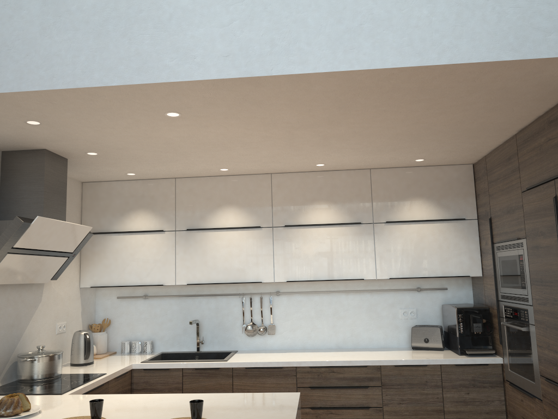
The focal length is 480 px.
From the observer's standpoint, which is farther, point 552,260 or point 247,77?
point 552,260

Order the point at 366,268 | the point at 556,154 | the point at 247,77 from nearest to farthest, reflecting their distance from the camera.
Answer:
1. the point at 247,77
2. the point at 556,154
3. the point at 366,268

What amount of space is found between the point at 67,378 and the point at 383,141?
2.71 m

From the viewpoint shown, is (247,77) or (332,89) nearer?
(247,77)

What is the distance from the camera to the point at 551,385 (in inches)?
112

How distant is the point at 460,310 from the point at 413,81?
7.29 feet

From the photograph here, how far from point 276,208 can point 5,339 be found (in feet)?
7.31

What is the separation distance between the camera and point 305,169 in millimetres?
4148

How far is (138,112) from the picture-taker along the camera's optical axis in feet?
8.53

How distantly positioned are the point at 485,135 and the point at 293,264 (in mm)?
1812

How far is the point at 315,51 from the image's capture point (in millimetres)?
2168

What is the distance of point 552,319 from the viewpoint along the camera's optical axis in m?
2.81

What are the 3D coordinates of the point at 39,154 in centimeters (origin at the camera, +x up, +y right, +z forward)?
(37, -161, 325)

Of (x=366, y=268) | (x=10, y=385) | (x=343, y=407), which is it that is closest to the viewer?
(x=10, y=385)

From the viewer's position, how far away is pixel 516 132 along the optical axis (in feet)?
10.5

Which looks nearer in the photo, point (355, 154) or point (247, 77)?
point (247, 77)

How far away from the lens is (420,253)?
4.04m

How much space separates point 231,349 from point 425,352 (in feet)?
5.53

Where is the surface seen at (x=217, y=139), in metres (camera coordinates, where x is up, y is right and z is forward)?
(0.46, -0.40, 3.15)

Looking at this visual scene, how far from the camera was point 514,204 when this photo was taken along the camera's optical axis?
3286mm

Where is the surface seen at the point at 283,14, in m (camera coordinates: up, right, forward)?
(0.89, 0.02, 2.20)

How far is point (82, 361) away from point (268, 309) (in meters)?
1.59

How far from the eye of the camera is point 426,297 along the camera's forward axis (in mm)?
4297
